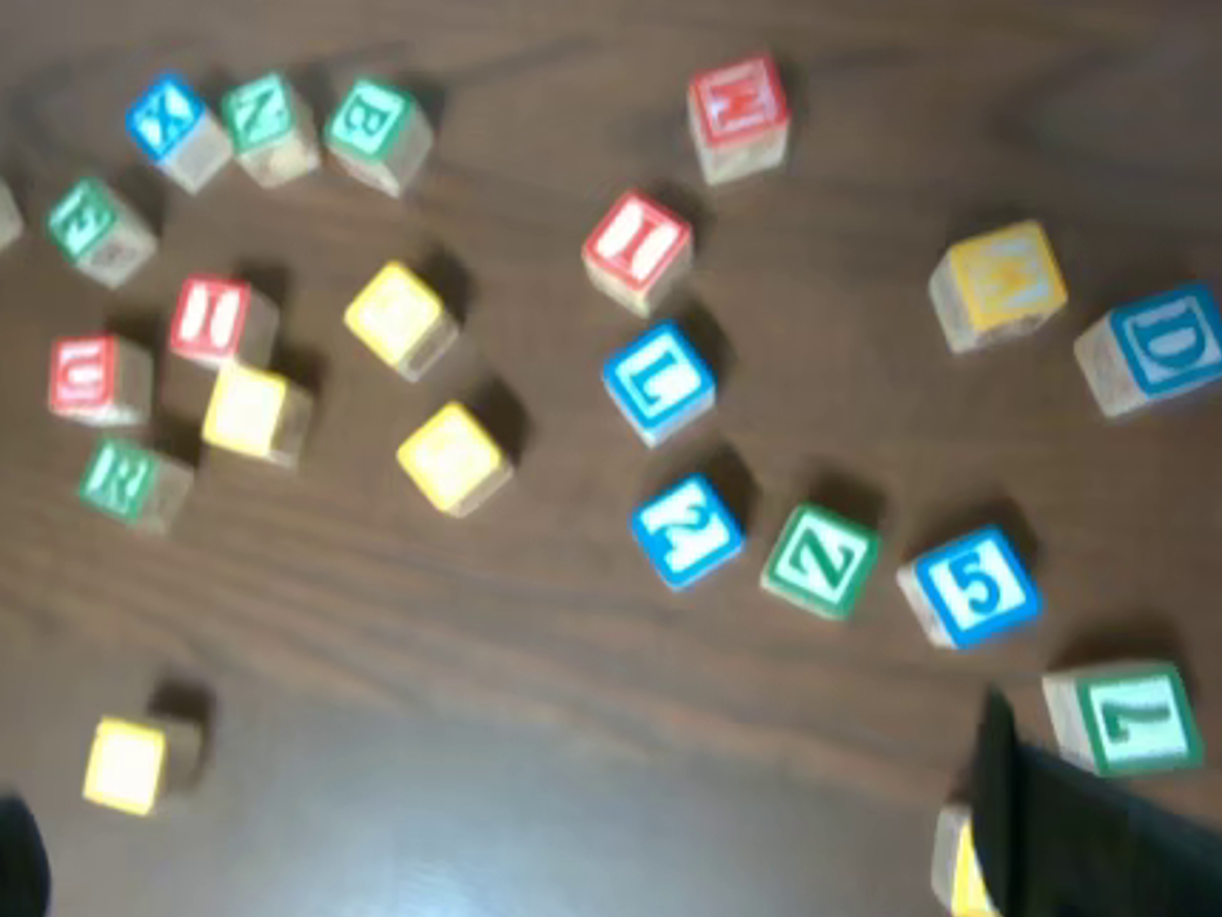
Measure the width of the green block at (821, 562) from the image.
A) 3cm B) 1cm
A
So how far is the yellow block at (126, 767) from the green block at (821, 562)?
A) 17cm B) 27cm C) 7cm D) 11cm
B
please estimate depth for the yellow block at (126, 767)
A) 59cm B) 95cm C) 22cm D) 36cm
D
